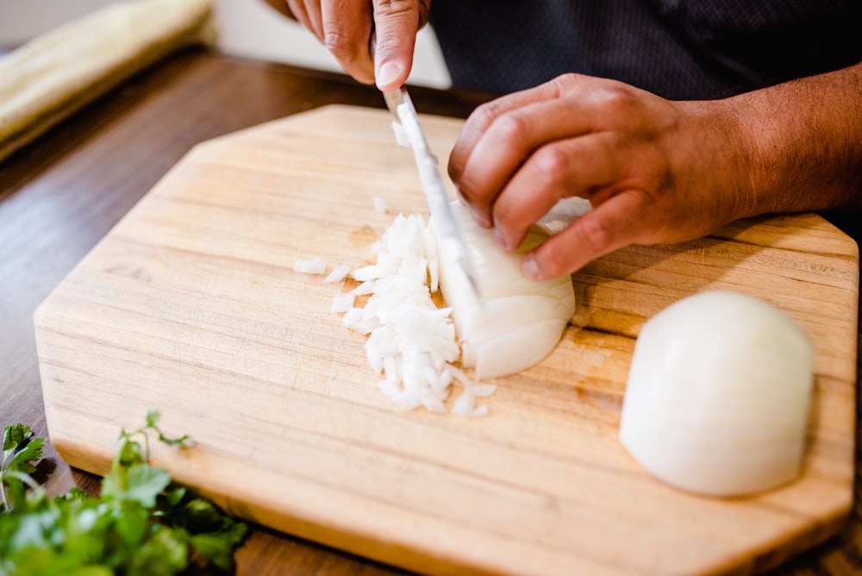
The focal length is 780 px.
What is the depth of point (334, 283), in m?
0.374
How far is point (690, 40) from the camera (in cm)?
43.1
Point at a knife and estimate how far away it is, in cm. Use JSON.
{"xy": [431, 180], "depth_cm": 33.1}
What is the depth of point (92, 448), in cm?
31.2
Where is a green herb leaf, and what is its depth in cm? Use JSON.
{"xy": [135, 484], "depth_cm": 28.1}
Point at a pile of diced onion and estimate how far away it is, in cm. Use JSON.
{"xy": [406, 321], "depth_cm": 32.9}
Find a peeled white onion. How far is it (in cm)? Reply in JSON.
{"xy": [720, 396], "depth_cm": 27.3}
